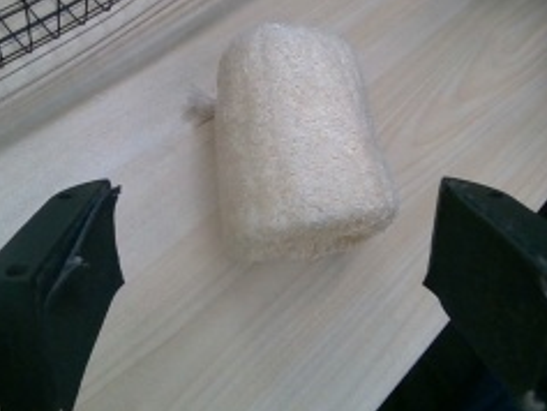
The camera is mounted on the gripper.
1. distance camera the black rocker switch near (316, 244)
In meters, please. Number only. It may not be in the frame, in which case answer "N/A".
N/A
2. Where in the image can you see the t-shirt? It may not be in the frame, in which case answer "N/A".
N/A
